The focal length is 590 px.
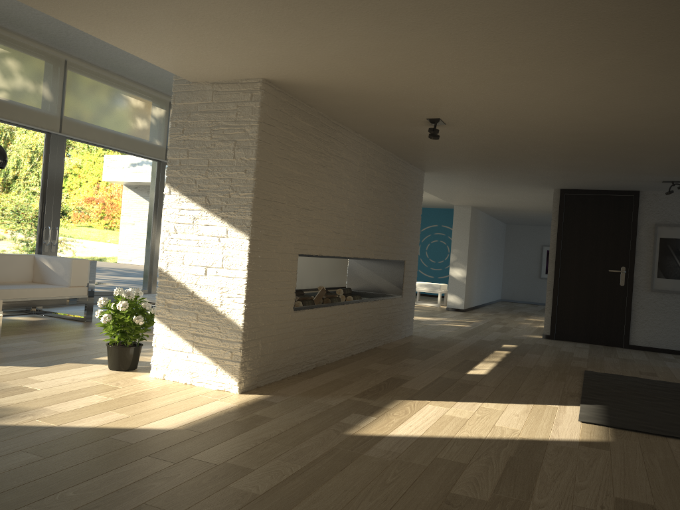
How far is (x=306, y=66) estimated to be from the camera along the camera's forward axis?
3343 millimetres

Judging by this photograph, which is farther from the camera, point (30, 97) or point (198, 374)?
point (30, 97)

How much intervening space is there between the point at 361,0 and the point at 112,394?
2.52m

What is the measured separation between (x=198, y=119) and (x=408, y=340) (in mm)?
3668

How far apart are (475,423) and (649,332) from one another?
4.84m

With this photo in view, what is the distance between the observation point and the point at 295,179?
411 cm

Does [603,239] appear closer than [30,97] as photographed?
No

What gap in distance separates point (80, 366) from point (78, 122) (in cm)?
425

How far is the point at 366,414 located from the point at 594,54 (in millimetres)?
2232

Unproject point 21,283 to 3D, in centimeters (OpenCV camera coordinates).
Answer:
(-320, 36, 591)

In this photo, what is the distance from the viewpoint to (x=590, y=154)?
5232mm

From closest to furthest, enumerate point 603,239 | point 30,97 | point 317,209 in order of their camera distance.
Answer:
point 317,209 < point 30,97 < point 603,239

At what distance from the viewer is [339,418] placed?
10.7ft

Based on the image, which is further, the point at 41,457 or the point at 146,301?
the point at 146,301

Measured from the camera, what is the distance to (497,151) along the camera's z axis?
17.7 feet

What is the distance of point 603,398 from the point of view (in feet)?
13.9

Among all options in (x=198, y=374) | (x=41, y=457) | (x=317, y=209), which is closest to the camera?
(x=41, y=457)

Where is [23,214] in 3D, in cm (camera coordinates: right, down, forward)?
(-363, -38, 676)

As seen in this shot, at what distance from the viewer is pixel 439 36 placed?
274 cm

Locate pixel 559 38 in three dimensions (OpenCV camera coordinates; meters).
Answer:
(0.99, -0.94, 2.66)

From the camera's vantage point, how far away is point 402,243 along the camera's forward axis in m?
6.44

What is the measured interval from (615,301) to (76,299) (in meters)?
6.27

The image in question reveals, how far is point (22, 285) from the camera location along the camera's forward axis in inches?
222
